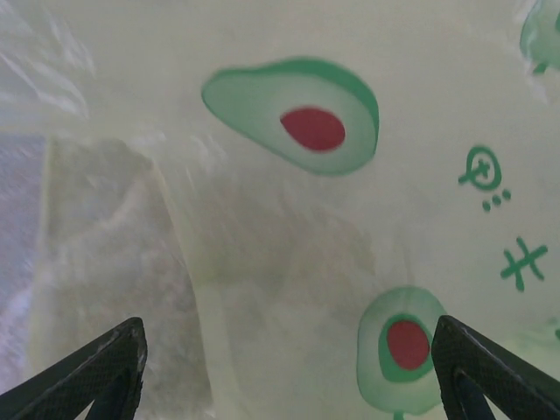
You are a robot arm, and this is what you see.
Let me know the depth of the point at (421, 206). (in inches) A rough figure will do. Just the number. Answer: 5
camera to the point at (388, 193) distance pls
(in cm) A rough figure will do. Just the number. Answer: 12
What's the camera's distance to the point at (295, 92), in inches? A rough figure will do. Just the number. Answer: 4
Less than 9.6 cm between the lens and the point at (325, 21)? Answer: no
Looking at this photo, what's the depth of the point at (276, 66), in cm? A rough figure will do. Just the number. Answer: 11
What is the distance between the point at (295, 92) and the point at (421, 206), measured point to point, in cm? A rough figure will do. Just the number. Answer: 6
